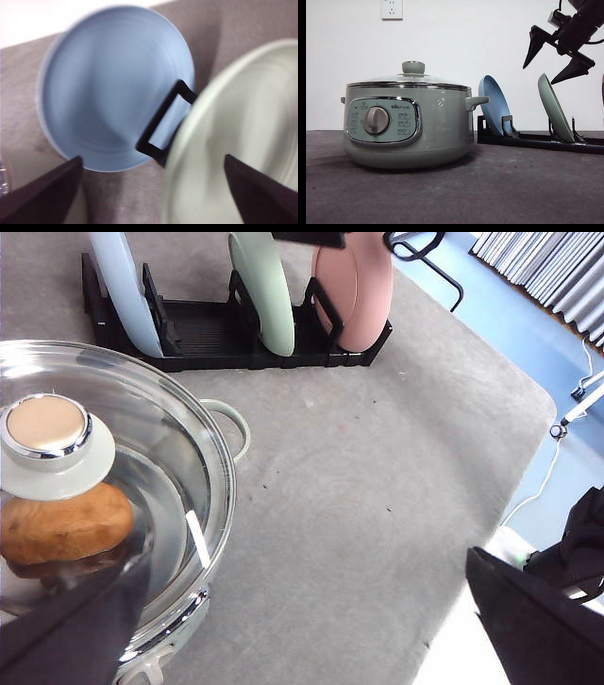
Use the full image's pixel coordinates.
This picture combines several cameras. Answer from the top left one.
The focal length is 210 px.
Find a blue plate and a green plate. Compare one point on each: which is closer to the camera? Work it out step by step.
Blue plate: at (116, 89), depth ≈ 26.8 cm
Green plate: at (238, 130), depth ≈ 17.1 cm
Compare the depths: 17.1 < 26.8
Closer to the camera: green plate
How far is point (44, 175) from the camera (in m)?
0.089
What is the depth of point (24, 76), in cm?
58.9
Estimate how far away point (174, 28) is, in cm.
25.8
